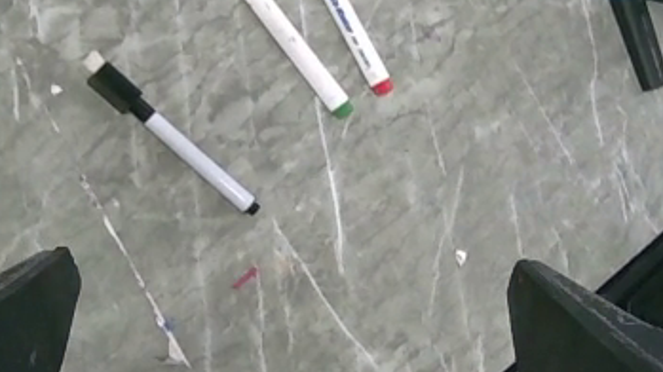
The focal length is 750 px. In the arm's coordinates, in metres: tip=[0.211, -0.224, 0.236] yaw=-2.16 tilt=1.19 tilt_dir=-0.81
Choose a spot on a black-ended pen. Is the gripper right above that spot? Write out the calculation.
Black-ended pen: pixel (124, 95)
Going straight down, the gripper lands at: (85, 328)
Offset right in the picture ~ 0.005 m
Offset up in the picture ~ 0.109 m
Picture right, in the arm's axes = (cos(yaw), sin(yaw)) = (cos(-2.16), sin(-2.16)) = (-0.556, -0.831)
Picture up, in the arm's axes = (-sin(yaw), cos(yaw)) = (0.831, -0.556)
Move = offset right * picture right + offset up * picture up = 0.005 * (-0.556, -0.831) + 0.109 * (0.831, -0.556) = (0.088, -0.065) m
Goal = tip + move = (0.211, -0.224) + (0.088, -0.065) = (0.299, -0.289) m
Length of the move = sqrt(0.088**2 + (-0.065)**2) = 0.109 m
Lined up (within 0.02 m)? 0.109 >= 0.02, so no
